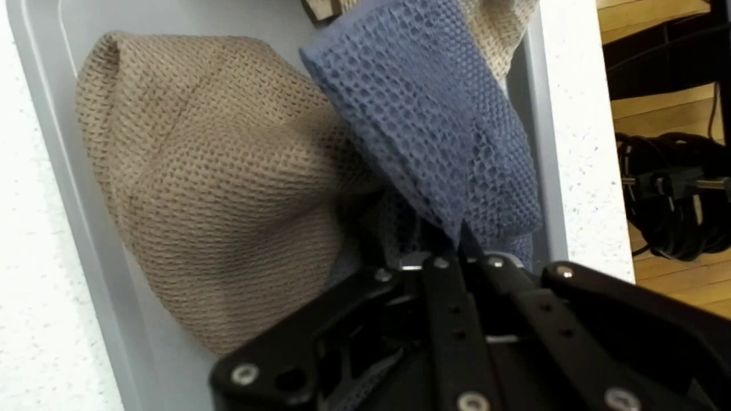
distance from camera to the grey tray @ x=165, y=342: 11 in
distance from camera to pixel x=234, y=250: 9 in
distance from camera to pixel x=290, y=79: 10 in
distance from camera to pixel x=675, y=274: 46 in
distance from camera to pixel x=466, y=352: 3 in
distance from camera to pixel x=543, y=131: 10 in
